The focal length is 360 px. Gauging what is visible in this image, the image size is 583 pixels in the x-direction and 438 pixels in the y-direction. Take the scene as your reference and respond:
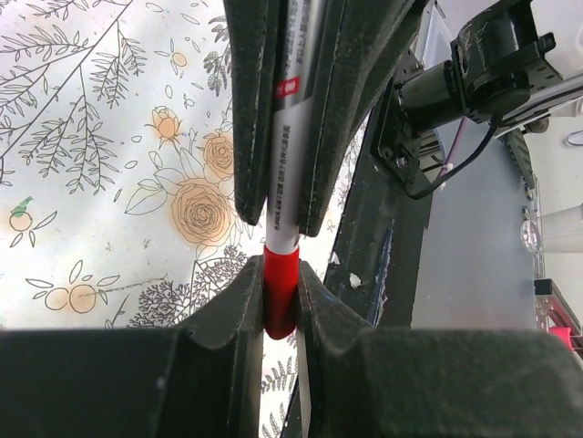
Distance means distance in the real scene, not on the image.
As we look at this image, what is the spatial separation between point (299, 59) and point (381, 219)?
0.284 m

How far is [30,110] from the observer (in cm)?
16.1

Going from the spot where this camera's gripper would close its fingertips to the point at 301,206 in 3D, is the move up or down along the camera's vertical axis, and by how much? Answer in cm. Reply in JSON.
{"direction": "up", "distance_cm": 2.2}

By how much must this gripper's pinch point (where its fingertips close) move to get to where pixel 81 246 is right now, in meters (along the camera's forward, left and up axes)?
(0.015, 0.093, 0.007)

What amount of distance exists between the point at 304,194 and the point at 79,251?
127mm

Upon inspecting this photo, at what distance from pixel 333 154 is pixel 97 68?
0.546 ft

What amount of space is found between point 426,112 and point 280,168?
0.347 m

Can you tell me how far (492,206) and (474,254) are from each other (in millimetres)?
136

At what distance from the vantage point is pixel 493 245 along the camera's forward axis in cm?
53.6

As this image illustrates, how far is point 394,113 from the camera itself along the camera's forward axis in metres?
0.386

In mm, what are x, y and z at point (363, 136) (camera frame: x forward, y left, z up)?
(349, -78, 84)

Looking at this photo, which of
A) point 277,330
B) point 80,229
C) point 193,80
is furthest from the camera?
point 193,80

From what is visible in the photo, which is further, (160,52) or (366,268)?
(366,268)

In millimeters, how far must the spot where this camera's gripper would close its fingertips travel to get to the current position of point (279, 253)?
46

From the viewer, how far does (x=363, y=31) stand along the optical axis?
67mm

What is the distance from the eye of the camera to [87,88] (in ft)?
0.593

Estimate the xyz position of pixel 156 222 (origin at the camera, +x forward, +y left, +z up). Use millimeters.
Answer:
(191, 69, 0)

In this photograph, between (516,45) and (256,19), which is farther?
(516,45)

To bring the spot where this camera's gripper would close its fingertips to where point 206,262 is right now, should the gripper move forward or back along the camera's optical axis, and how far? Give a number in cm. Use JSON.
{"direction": "forward", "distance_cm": 5.7}

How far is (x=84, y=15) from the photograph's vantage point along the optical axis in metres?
0.187

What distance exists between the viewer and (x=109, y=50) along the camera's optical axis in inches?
7.58

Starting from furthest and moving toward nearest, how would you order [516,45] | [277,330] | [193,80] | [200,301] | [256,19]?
[516,45]
[193,80]
[200,301]
[277,330]
[256,19]

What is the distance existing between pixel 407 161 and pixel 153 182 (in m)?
0.285

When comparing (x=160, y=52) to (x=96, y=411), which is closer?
(x=96, y=411)

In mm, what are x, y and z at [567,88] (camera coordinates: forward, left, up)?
(511, -411, 194)

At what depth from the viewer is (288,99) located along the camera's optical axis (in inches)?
3.01

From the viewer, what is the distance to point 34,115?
16.2 centimetres
